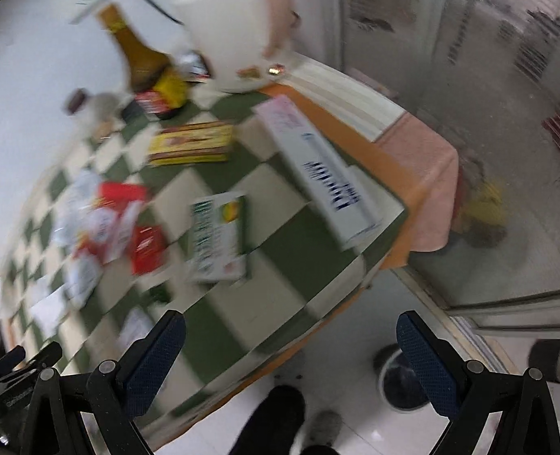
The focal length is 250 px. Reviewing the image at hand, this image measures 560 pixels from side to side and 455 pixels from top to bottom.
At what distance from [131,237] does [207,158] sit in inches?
5.75

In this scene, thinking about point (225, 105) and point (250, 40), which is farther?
point (225, 105)

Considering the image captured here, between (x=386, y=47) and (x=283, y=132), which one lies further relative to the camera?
(x=386, y=47)

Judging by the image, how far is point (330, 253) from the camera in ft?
0.799

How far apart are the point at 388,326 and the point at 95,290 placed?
0.975 metres

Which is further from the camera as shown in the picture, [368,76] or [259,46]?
[368,76]

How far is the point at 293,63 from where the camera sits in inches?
13.36

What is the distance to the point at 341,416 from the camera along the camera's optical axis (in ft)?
2.582

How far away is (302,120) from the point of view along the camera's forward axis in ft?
0.950

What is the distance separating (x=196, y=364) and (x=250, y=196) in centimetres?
19.6

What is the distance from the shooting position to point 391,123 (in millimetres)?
283

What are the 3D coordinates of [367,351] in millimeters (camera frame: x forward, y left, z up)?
(865, -343, -489)

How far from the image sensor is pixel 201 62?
0.308 meters

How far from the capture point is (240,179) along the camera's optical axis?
0.292 metres

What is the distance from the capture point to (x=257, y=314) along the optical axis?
0.237 metres

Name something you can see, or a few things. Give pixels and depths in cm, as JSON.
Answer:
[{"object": "white appliance", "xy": [232, 32], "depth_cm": 24.3}, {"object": "long white box", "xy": [329, 176], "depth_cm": 25.8}, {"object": "dark round bin", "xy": [403, 383], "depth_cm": 71.0}, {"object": "yellow box", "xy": [191, 142], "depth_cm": 30.8}, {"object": "green-and-white carton", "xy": [218, 236], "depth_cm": 27.0}, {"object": "small red packet", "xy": [147, 247], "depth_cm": 28.3}]

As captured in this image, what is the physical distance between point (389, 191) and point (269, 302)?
173 millimetres

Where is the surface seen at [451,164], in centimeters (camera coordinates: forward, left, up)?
(26.2, -22.0, 8.4)
